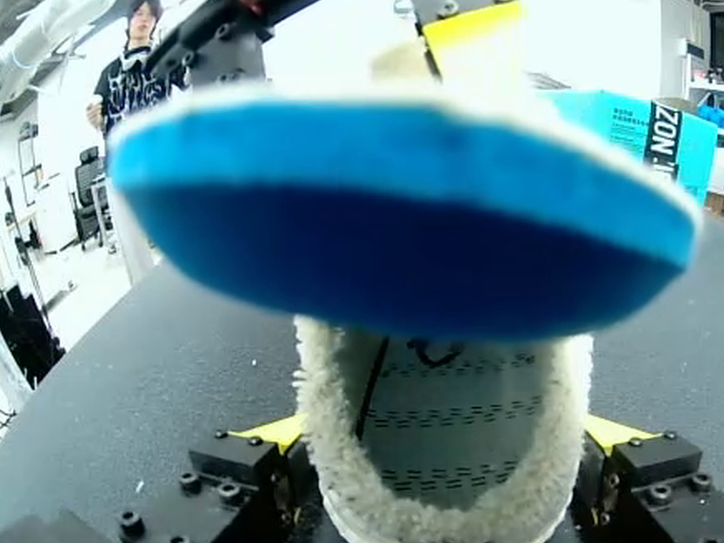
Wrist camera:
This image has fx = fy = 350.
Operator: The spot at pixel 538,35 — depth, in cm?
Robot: Somewhere near 251.9 cm.
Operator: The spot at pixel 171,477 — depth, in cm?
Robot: Somewhere near 10.2 cm.
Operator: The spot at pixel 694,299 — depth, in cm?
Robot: Somewhere near 15.8 cm.
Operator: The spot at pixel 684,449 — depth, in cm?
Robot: Somewhere near 4.4 cm.
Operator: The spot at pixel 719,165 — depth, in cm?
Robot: Somewhere near 103.8 cm.
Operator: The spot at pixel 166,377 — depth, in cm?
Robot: Somewhere near 15.3 cm.
